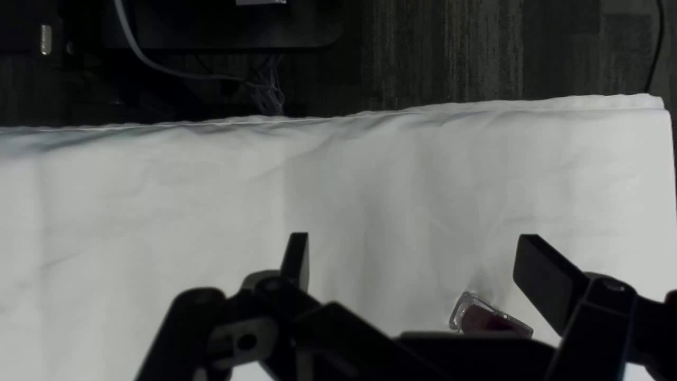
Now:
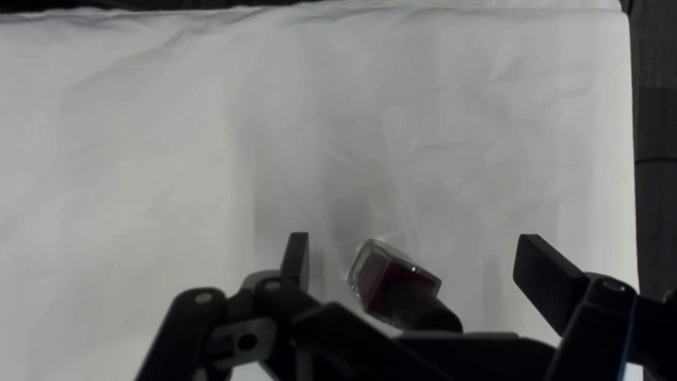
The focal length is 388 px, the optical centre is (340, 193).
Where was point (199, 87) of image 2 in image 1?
[341, 176]
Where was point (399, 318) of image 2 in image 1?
hidden
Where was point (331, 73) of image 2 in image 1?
[438, 163]
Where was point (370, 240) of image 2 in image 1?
[466, 293]
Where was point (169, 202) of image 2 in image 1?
[316, 262]
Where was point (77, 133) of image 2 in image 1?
[253, 211]
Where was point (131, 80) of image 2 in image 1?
[293, 171]
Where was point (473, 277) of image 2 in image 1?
hidden
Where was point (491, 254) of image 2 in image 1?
hidden
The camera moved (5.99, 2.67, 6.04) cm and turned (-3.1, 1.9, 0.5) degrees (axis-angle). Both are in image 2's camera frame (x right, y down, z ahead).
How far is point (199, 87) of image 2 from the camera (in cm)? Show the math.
Match in image 1: (341, 176)
Lens distortion: small
With the camera's turn undone = (341, 176) rotated by (3.1, -1.9, -0.5) degrees = (328, 155)
Disparity in x = 328 - 199 = 129 px
Pixels from centre = 328 - 340 = -12 px
Depth = (focal length * move right - pixels from centre * move ahead) / disparity = (388 * 5.99 - (-12) * 6.04) / 129 = (2324.12 - (-72.48)) / 129 = 2396.6 / 129 = 18.6 cm
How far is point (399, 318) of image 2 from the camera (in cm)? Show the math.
Match in image 1: hidden, so can't triangulate
Depth ≈ 15.1 cm
